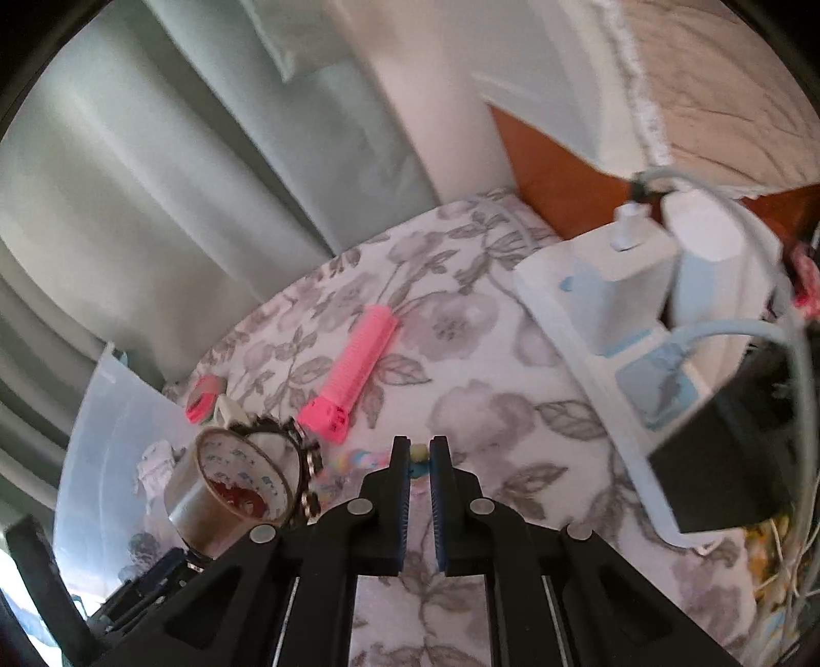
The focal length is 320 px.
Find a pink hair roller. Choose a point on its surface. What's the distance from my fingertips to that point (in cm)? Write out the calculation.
Where the fingertips would meet: pixel (417, 447), depth ≈ 12.9 cm
Pink hair roller: pixel (359, 370), depth ≈ 22.2 cm
Forward = object depth − fingertip depth = 22.2 − 12.9 = 9.3 cm
Right of the fingertips ≈ -4.0 cm
Down from the fingertips ≈ -3.0 cm
Total distance = √(forward² + right² + down²) = √(9.3² + (-4.0)² + (-3.0)²) = 10.6 cm
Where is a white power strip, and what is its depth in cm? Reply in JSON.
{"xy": [605, 329], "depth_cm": 11.5}
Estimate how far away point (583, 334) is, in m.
0.134
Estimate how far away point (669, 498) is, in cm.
8.0
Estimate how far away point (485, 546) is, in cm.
6.6
